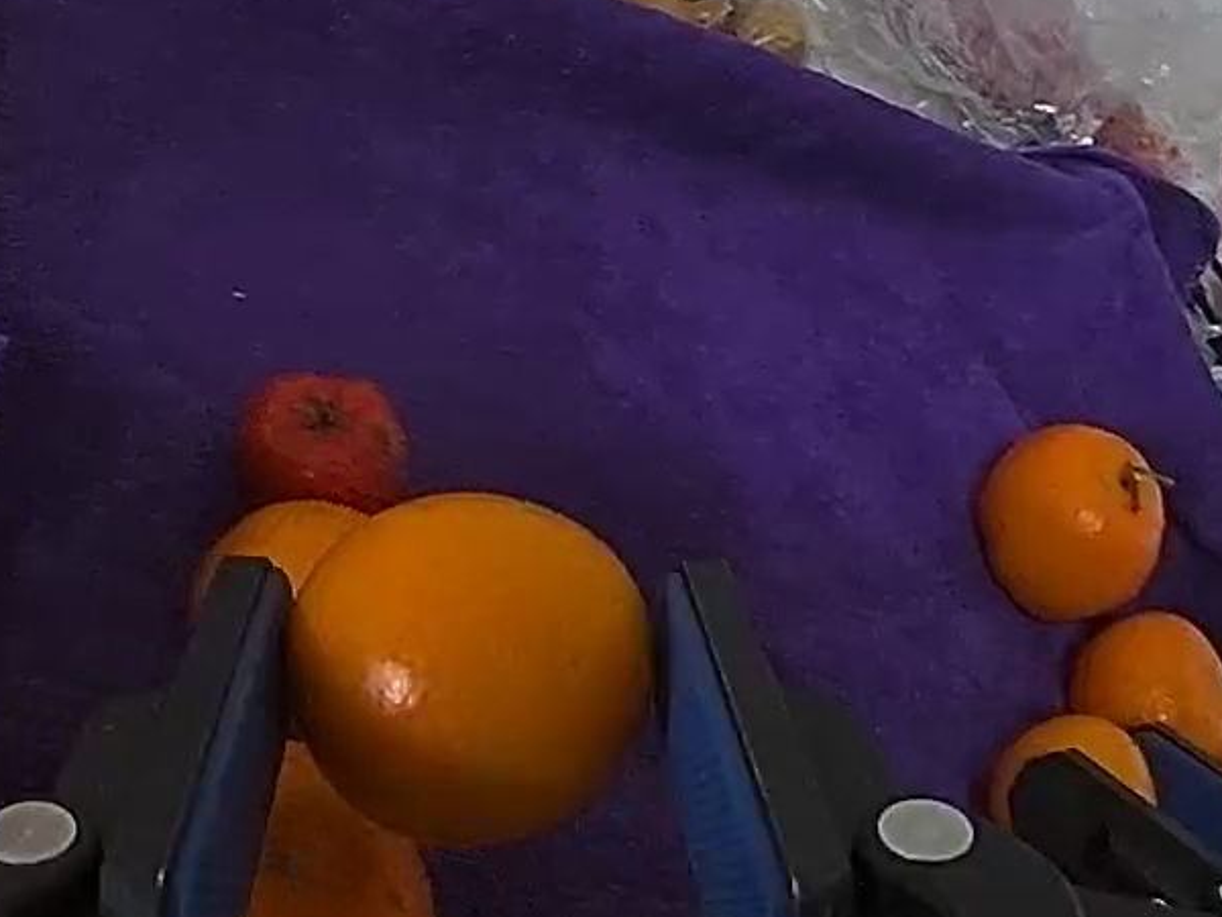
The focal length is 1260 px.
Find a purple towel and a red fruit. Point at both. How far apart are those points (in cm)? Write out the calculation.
Purple towel: pixel (495, 249), depth ≈ 23.9 cm
Red fruit: pixel (320, 441), depth ≈ 16.7 cm
Gap in the image plane ≈ 3.7 cm
Depth gap = 23.9 - 16.7 = 7.2 cm
Straight-line distance = √(gap in the image plane² + depth gap²) = √(3.7² + 7.2²) = 8.1 cm
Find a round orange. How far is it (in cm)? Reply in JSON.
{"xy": [469, 665], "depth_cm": 10.1}
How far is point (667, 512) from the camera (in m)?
0.218
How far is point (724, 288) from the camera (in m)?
0.268
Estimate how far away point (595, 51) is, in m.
0.259
